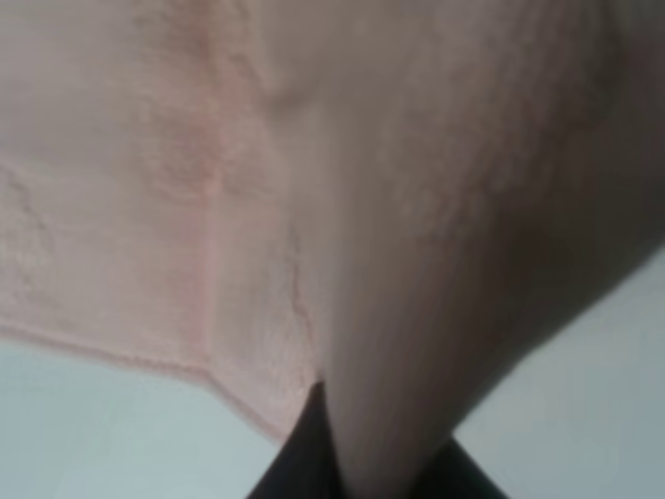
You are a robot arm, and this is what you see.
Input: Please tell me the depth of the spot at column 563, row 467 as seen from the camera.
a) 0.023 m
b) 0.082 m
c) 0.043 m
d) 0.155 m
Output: d) 0.155 m
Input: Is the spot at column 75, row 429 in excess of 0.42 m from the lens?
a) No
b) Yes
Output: a) No
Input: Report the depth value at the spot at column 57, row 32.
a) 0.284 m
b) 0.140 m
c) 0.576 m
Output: b) 0.140 m
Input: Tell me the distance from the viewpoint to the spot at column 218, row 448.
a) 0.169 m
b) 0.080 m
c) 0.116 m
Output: a) 0.169 m
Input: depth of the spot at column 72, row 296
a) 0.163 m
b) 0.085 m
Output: a) 0.163 m
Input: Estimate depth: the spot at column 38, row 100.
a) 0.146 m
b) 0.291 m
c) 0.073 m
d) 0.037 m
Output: a) 0.146 m
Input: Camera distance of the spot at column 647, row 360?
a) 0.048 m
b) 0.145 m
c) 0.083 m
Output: b) 0.145 m
